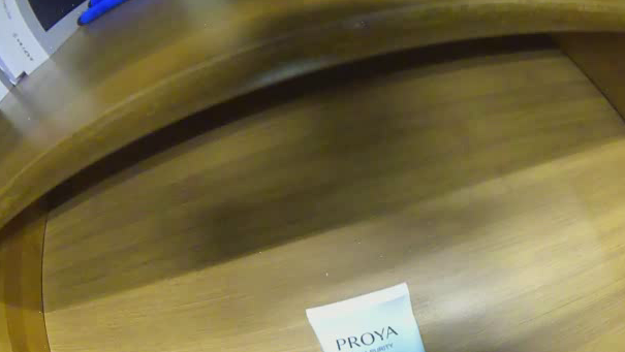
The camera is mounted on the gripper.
**Could you estimate how far the spot at <432, 101> is from the camera?
A. 4.3 inches
B. 2.5 inches
C. 13.1 inches
D. 7.5 inches**
D

**For this image, determine the depth of the spot at <451, 59>.
A. 8.0 inches
B. 3.7 inches
C. 1.7 inches**
A

**How far off is the spot at <108, 174> from whoever took this picture?
A. 5.7 inches
B. 9.5 inches**
B

**Distance of the spot at <157, 135> from the lens?
A. 1.6 inches
B. 5.2 inches
C. 9.6 inches
D. 2.9 inches**
C

**How far is the spot at <237, 161> from where the picture was taken?
A. 3.9 inches
B. 8.1 inches**
B

**Which is at a greater distance from the camera, the spot at <537, 108> or the spot at <552, 211>?
A. the spot at <552, 211>
B. the spot at <537, 108>**
B

